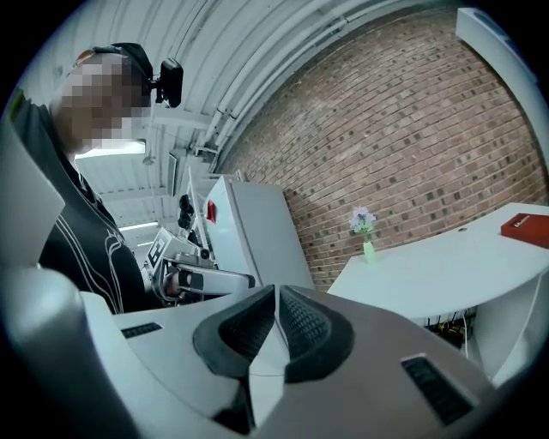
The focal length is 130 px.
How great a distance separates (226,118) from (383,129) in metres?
1.76

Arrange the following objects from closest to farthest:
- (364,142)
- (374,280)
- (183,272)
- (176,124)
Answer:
(183,272), (374,280), (364,142), (176,124)

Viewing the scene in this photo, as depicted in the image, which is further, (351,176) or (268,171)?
(268,171)

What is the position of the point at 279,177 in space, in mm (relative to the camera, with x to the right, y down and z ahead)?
(25, -438, 1299)

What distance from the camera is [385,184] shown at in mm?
699

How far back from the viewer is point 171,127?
1.35 metres

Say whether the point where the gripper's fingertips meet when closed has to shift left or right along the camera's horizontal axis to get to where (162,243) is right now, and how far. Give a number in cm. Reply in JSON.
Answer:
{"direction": "left", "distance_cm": 16.9}

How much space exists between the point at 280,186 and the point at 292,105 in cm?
86.6

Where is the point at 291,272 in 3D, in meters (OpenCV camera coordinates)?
(0.112, 0.411, 0.959)

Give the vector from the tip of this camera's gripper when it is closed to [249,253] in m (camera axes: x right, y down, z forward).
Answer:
(-0.159, 0.152, 0.649)

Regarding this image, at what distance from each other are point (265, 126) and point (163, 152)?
184.7cm

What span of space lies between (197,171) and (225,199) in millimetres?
1866

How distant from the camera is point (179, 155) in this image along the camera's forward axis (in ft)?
5.51

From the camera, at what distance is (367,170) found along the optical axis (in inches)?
30.04

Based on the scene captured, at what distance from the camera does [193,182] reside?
1169mm

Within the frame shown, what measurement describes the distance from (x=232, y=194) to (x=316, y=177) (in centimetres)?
68.3

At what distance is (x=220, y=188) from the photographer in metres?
0.82

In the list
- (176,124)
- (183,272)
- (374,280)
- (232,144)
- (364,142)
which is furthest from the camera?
(232,144)

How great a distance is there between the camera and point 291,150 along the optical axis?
1.16 m

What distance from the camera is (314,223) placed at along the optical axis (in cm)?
110.7

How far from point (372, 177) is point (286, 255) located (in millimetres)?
846

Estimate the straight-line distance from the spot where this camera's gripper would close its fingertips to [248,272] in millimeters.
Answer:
691

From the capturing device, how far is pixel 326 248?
3.464 ft

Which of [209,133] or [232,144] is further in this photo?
[232,144]

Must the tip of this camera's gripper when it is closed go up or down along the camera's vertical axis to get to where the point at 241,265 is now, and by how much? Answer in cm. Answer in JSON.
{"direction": "down", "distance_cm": 23.6}

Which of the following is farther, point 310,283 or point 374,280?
point 310,283

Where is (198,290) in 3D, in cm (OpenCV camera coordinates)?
(-9.1, 8.3, 12.7)
